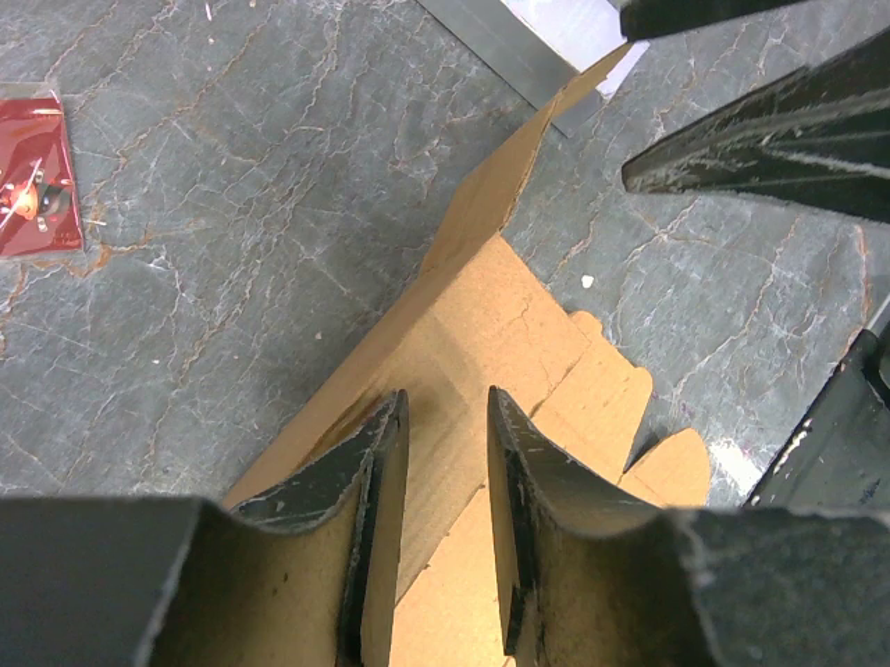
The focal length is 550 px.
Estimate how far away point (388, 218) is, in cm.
24.8
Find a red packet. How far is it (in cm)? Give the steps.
Position in the image: (28, 167)
Edge pixels: (23, 98), (42, 253)
Span in pixels = sqrt((42 - 23)^2 + (253 - 98)^2) = 156 px
Physical span ≈ 5.8 cm
Depth = focal length * physical span / span in pixels = 550 * 5.8 / 156 = 20.4 cm
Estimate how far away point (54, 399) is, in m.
0.199
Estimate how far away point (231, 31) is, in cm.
23.4
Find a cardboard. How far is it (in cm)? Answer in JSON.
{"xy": [487, 320], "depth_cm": 16.4}
